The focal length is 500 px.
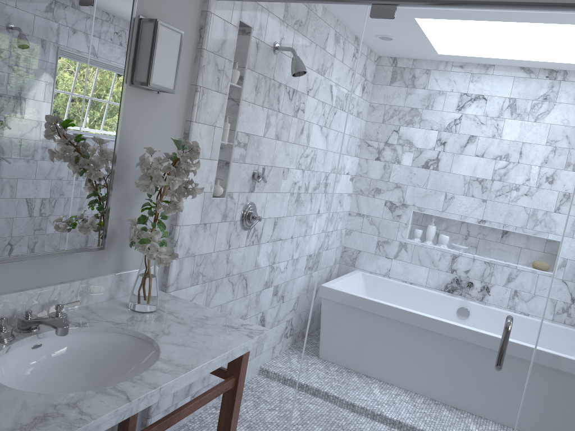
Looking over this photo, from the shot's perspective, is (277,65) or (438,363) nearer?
(438,363)

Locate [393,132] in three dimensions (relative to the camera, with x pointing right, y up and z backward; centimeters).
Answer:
(140, 109, -653)

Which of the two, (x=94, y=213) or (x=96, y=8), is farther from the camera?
(x=94, y=213)

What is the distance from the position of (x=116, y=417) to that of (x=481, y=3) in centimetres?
174

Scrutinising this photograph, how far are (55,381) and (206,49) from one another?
4.85 ft

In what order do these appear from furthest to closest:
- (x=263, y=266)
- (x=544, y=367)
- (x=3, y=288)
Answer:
1. (x=263, y=266)
2. (x=544, y=367)
3. (x=3, y=288)

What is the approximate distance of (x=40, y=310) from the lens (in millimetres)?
1757

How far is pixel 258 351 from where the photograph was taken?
196 inches

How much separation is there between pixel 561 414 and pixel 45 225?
4.44 meters

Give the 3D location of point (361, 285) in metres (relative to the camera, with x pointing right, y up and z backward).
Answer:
(0.86, -0.81, -5.78)

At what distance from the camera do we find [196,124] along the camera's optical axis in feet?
7.49

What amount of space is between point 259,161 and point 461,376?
2.97 metres

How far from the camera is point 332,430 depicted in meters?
4.11

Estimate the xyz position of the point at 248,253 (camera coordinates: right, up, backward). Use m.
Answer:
(-0.40, -0.39, -5.09)

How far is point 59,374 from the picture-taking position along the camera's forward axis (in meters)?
1.66

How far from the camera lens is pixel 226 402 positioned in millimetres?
1971

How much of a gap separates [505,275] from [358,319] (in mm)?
1752

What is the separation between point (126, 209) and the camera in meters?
2.06

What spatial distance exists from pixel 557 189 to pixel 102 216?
17.5 feet

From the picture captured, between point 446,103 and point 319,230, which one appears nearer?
point 319,230

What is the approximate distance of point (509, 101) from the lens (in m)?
6.21

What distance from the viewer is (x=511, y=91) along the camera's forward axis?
624 cm

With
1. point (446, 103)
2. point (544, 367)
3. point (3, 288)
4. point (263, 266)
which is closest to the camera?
point (3, 288)
